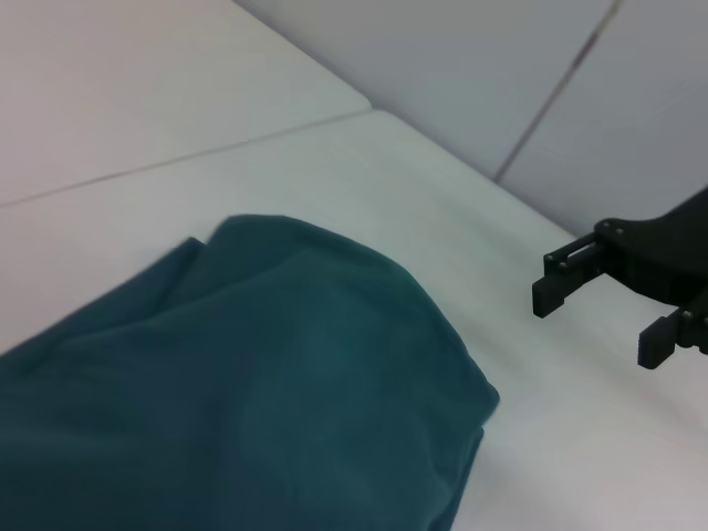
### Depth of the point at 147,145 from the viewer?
around 54.7 cm

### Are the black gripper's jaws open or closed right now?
open

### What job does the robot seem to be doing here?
handling or folding cloth

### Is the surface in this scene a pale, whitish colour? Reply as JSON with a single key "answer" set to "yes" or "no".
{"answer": "yes"}

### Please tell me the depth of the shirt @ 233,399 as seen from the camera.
around 37.9 cm

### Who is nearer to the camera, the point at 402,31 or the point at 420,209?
the point at 420,209

